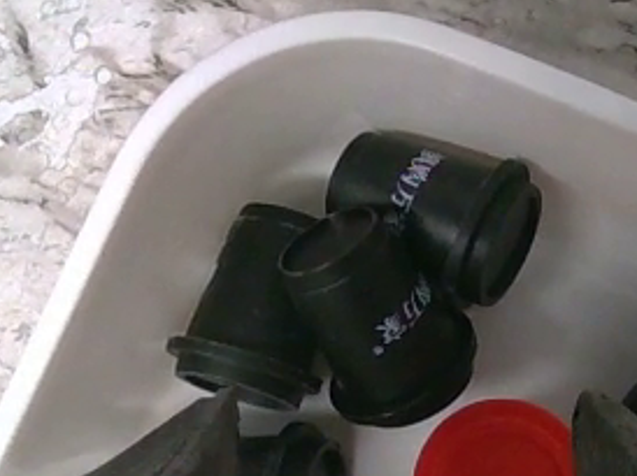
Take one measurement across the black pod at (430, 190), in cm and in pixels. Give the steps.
Physical size: about 4.7 cm
Edges: (359, 138), (524, 258)
Size in the image = sqrt((524 - 359)^2 + (258 - 138)^2) = 204 px
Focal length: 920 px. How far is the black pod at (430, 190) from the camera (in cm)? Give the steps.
Depth = focal length * physical size / size in the image = 920 * 4.7 / 204 = 21.2 cm
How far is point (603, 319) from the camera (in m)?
0.224
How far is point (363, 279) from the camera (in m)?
0.189
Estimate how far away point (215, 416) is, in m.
0.131
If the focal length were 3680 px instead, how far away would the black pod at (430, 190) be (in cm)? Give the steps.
Depth = focal length * physical size / size in the image = 3680 * 4.7 / 204 = 84.8 cm
